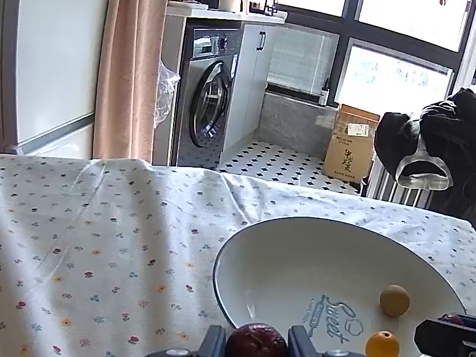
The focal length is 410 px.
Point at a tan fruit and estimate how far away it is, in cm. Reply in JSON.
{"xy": [395, 301], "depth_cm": 32.6}
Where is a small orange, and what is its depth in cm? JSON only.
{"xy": [381, 347], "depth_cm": 27.3}
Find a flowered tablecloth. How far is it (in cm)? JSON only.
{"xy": [19, 257], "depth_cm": 29.5}
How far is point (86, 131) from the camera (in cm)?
111.1
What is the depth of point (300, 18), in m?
2.539
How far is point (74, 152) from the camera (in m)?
1.078
